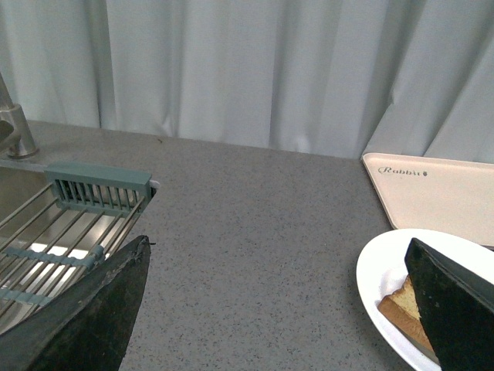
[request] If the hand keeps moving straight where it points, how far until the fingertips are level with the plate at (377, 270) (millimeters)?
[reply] 202 millimeters
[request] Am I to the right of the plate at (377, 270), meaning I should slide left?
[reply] no
